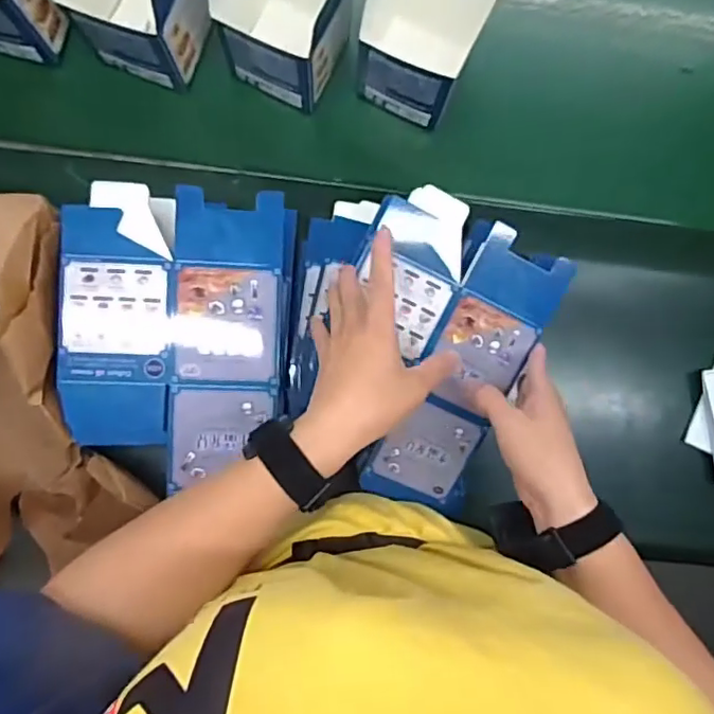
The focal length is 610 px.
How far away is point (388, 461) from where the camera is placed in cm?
50.5

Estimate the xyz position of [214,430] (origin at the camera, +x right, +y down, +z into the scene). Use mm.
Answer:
(-107, 55, 461)

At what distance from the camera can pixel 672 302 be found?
590mm

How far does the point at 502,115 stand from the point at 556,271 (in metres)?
0.21

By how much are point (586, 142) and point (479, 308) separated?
251mm

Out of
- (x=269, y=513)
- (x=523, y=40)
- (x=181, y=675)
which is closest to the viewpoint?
(x=181, y=675)

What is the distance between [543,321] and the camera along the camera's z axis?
0.49 m

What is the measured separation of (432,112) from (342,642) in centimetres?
44.7

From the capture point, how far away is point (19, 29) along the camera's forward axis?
0.48 m

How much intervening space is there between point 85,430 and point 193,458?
0.08 meters

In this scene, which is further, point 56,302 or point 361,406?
point 56,302

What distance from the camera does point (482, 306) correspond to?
1.577 feet

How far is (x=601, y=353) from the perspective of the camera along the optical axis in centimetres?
58.9

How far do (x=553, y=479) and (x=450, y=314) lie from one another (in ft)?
0.49

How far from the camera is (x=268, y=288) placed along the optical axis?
1.515 feet

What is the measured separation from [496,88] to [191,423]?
0.42m

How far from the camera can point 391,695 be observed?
0.21 meters

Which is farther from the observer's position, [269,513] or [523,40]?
[523,40]

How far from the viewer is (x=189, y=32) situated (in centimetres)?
50.6

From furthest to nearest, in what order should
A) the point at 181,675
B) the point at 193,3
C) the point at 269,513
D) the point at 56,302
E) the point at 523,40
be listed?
the point at 523,40, the point at 193,3, the point at 56,302, the point at 269,513, the point at 181,675

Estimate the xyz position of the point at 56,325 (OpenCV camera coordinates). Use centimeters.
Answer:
(-21.8, -2.3, 44.6)

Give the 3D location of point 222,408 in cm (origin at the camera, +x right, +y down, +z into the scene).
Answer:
(-10.1, 3.9, 46.0)
